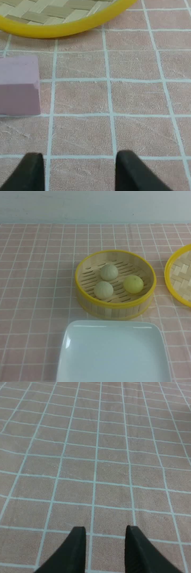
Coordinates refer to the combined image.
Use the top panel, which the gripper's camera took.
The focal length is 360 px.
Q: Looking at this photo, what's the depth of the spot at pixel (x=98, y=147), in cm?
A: Looks like 26.8 centimeters.
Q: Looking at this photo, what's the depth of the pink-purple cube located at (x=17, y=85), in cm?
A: Looks like 26.4 centimeters.
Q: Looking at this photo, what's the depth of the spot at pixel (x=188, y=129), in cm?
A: Looks like 28.4 centimeters.
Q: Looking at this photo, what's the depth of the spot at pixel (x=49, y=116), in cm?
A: Looks like 28.8 centimeters.
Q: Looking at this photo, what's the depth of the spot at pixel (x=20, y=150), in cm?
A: Looks like 26.4 centimeters.
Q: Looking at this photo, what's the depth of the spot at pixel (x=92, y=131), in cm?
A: Looks like 27.9 centimeters.
